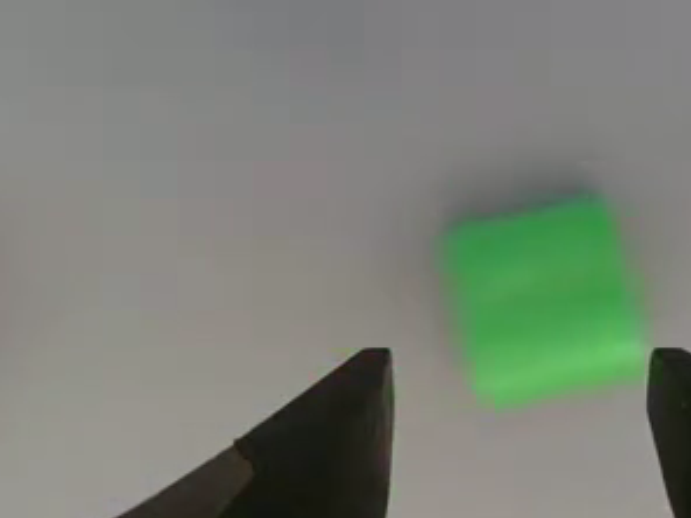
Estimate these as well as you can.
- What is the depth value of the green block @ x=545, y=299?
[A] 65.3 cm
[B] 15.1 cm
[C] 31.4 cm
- B
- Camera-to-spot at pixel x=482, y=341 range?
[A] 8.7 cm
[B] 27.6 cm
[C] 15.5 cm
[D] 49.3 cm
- C
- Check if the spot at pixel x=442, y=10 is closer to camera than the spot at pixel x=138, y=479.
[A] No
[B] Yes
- B
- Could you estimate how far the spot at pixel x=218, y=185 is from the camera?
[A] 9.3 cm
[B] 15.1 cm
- B
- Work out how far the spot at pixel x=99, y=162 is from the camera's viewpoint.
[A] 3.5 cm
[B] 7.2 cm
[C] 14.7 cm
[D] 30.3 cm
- C
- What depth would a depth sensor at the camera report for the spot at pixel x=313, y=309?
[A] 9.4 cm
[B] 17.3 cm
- B
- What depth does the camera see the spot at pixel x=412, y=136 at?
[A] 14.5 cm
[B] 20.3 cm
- A
